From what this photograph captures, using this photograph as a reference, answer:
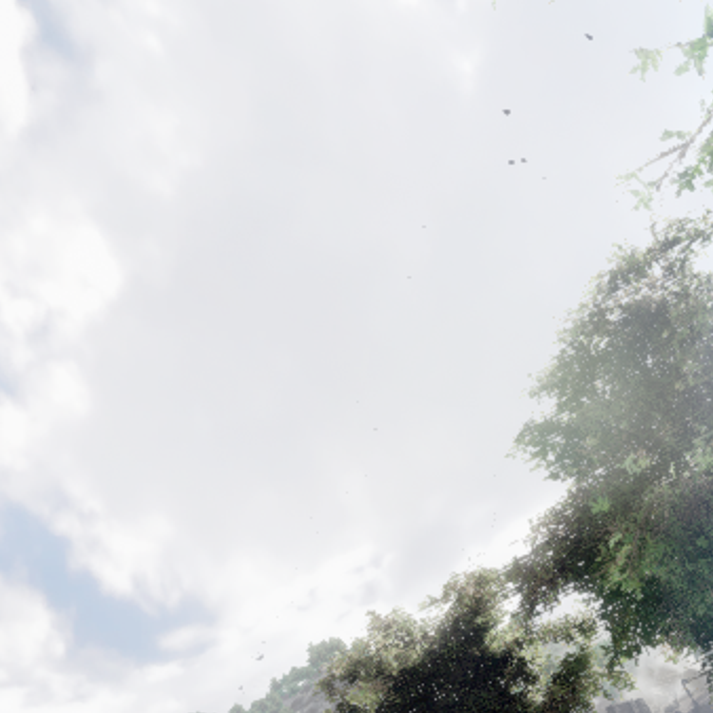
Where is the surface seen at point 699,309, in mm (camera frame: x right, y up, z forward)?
(5092, 574, 9816)

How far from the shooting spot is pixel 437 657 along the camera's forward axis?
63.4ft

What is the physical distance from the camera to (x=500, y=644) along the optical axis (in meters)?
18.1

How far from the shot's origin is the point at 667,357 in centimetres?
1284

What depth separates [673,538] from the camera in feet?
10.0

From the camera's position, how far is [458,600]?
1727 cm

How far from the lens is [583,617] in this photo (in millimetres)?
19055

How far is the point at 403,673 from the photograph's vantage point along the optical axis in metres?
18.8

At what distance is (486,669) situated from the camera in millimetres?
18469

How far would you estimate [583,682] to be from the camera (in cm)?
1701
